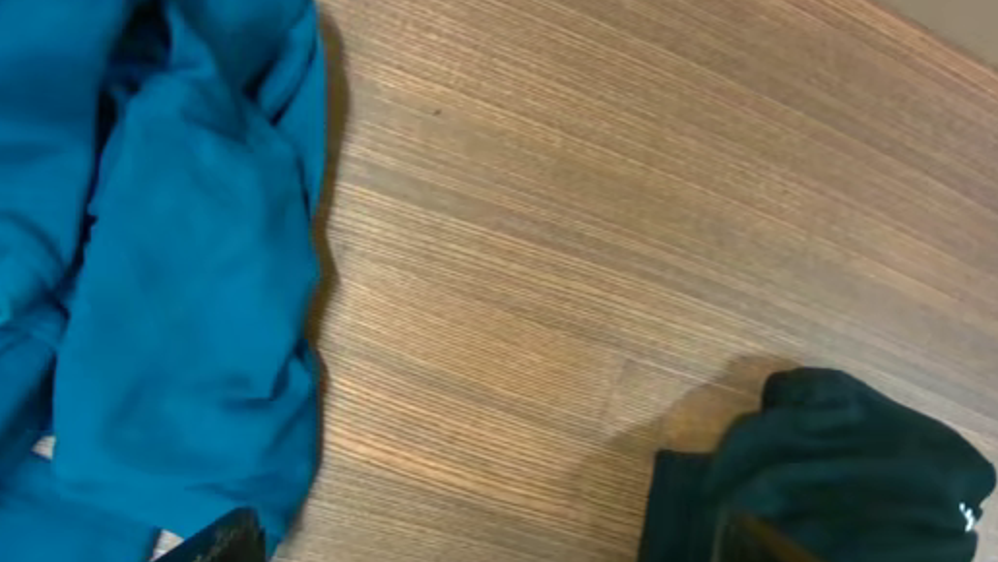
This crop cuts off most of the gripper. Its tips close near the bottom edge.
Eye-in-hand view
1. find the forward offset of the bright blue cloth garment @ 99,95 from the fingertips along the gripper's axis
Report lengths in m. No need to be exact. Leave out the unit.
0.19
2. Do we move right or left to line up with the bright blue cloth garment @ 99,95?
left
3. how far ahead along the gripper direction is the black cloth @ 849,469
Report lengths in m. No need to be exact. Leave out the unit.
0.19
4. Is the black cloth @ 849,469 to the gripper's left or to its right?
right
5. wrist view, how much up or down to line the jaws with the bright blue cloth garment @ 99,95 in m? No need to be exact. Leave out the unit. Count down as positive.
-0.04
